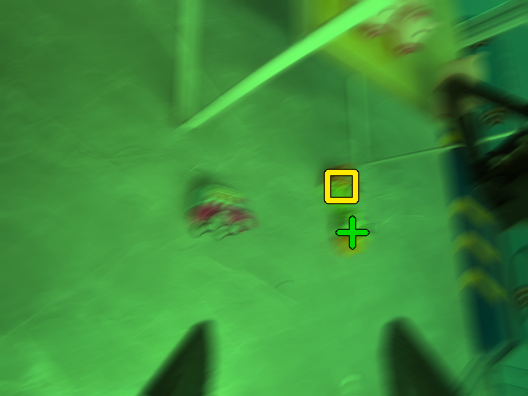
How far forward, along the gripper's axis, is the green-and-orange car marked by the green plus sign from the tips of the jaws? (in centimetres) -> 25.2 cm
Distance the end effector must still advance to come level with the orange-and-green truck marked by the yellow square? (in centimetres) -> 27.6 cm
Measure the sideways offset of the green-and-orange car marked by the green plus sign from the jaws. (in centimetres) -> right 6.9 cm
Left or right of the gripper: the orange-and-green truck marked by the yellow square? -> right
